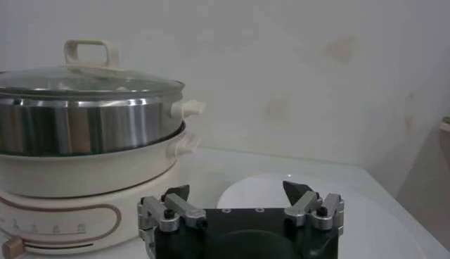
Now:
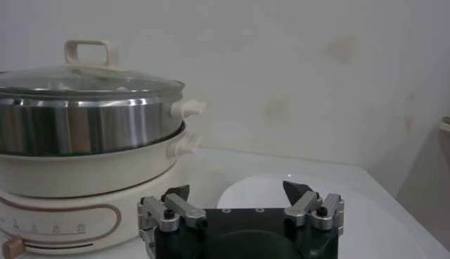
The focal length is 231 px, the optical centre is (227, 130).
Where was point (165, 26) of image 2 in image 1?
[129, 31]
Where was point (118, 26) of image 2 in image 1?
[79, 27]
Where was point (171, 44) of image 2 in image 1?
[135, 49]
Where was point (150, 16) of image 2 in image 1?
[113, 20]
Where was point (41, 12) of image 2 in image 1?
out of view
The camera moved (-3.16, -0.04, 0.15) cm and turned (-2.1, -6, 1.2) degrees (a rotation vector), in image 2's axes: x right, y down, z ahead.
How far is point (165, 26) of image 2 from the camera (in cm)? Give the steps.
In image 1: (129, 31)
Lens distortion: small
Corrected for the turn = (129, 31) rotated by (2.1, 6, -1.2) degrees = (153, 27)
Shift in x = 153 - 165 = -12 px
Pixels from centre = 153 - 227 = -74 px
Depth = (focal length × move right - pixels from centre × move ahead) / shift = (231 × (-3.16) - (-74) × 0.15) / (-12) = (-729.96 - (-11.1)) / (-12) = -718.86 / (-12) = 59.9 cm
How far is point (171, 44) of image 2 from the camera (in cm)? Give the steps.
In image 1: (135, 49)
Lens distortion: small
Corrected for the turn = (135, 49) rotated by (2.1, 6, -1.2) degrees = (159, 44)
Shift in x = 159 - 171 = -12 px
Pixels from centre = 159 - 227 = -68 px
Depth = (focal length × move right - pixels from centre × move ahead) / shift = (231 × (-3.16) - (-68) × 0.15) / (-12) = (-729.96 - (-10.2)) / (-12) = -719.76 / (-12) = 60.0 cm
